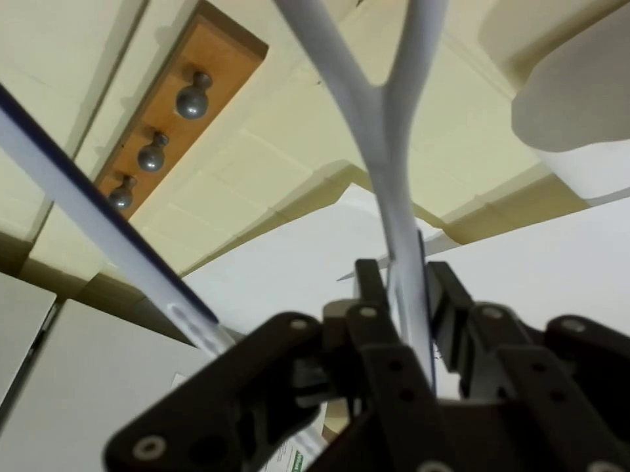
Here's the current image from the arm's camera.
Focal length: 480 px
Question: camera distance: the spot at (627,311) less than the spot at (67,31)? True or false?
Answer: False

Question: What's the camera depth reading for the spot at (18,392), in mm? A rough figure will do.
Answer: 626 mm

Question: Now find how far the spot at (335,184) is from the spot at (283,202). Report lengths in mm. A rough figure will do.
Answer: 64 mm

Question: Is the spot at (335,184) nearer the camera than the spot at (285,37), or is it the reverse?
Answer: The spot at (285,37)

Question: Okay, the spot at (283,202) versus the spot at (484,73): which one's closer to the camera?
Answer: The spot at (484,73)

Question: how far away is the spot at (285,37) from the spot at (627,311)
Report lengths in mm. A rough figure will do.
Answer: 423 mm

